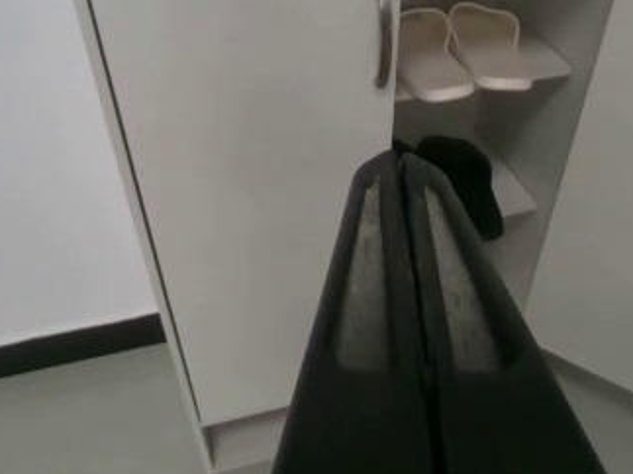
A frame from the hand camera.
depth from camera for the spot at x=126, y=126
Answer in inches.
19.6 inches
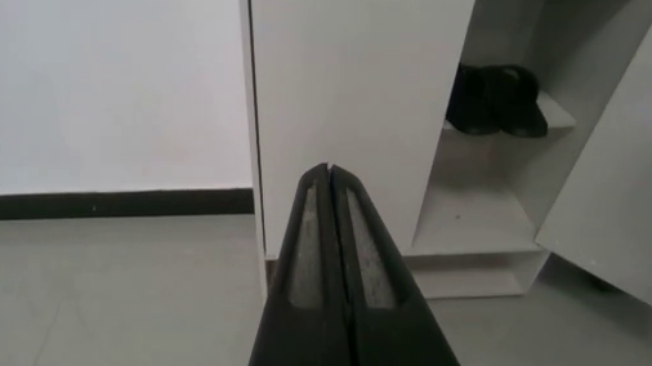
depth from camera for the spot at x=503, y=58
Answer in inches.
30.9 inches
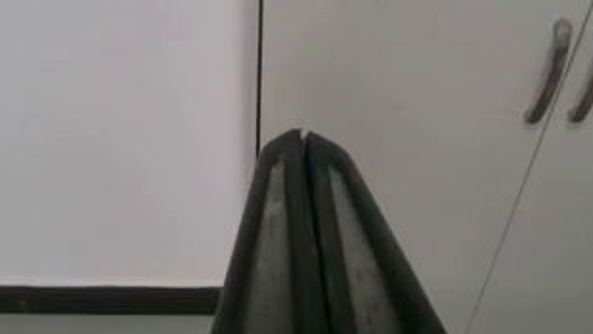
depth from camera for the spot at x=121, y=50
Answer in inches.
29.0 inches
